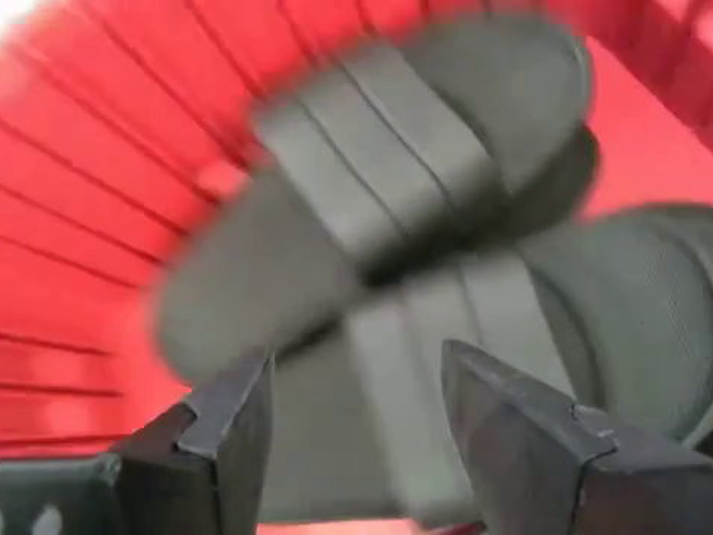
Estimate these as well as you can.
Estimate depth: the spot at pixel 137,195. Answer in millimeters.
Estimated at 247 mm.
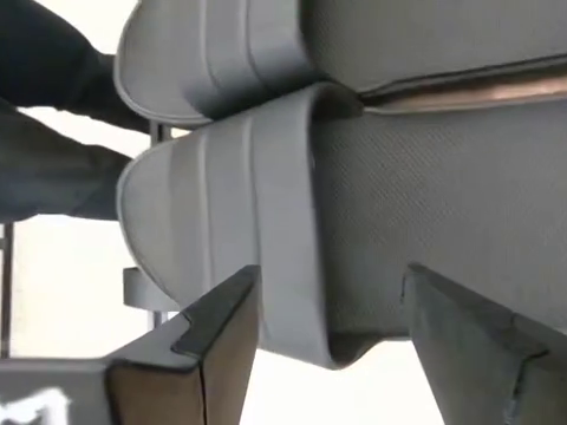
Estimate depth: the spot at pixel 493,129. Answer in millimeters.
Estimated at 147 mm.
